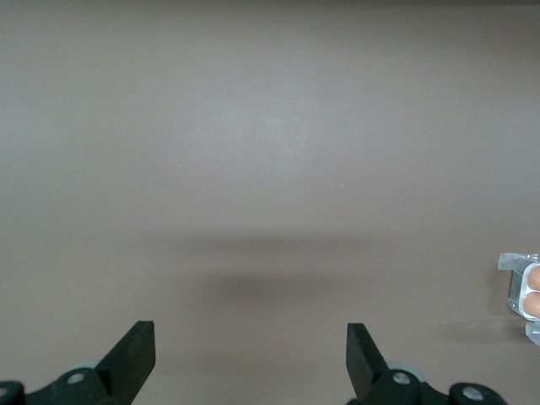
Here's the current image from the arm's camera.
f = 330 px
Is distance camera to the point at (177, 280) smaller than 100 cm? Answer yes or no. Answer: yes
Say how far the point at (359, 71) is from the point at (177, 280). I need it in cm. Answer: 46.7 cm
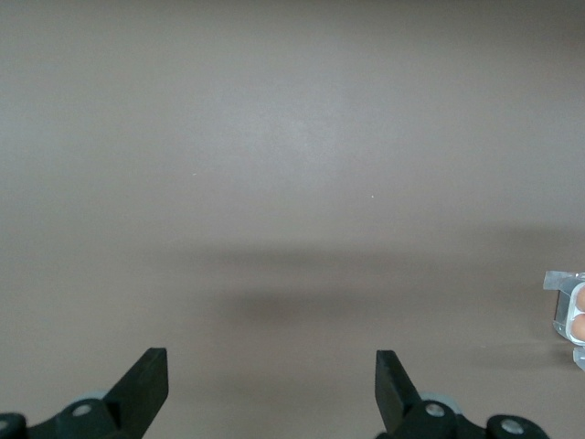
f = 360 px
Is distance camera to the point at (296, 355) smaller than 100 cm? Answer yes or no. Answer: yes
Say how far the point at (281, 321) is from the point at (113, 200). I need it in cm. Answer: 32.2 cm
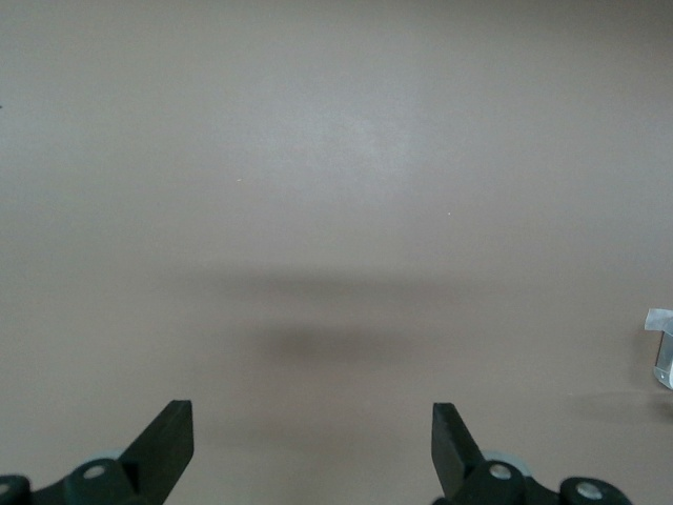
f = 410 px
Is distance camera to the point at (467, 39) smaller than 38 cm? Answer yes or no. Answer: no
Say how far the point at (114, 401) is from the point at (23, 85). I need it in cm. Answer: 42.6 cm
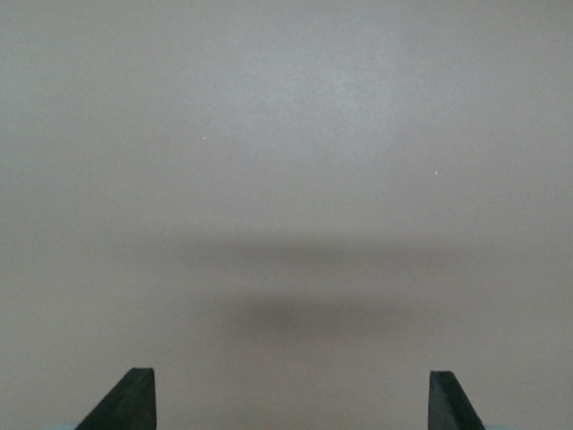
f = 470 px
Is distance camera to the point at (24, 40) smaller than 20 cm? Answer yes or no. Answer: no
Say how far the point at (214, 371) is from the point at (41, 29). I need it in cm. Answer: 45.0 cm
